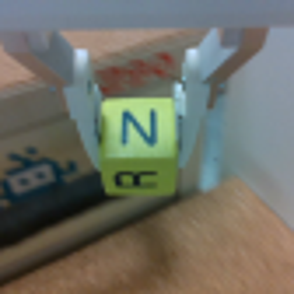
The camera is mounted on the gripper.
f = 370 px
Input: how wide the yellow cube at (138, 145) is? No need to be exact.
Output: 4 centimetres
